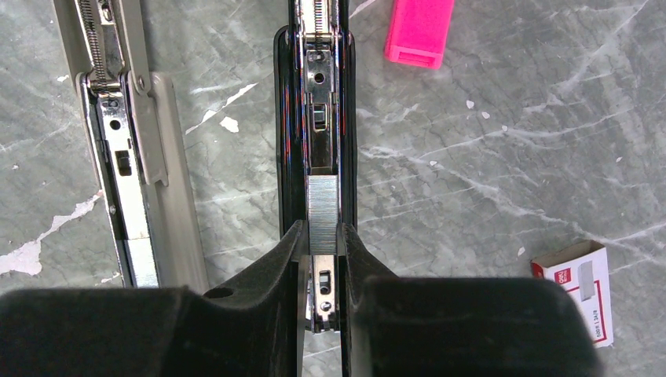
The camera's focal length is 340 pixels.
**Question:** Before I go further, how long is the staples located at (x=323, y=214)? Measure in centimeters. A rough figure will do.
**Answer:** 3 cm

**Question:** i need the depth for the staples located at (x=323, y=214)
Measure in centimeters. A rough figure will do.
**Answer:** 15 cm

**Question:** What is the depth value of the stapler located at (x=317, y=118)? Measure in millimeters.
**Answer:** 139 mm

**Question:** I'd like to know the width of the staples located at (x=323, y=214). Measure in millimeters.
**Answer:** 13 mm

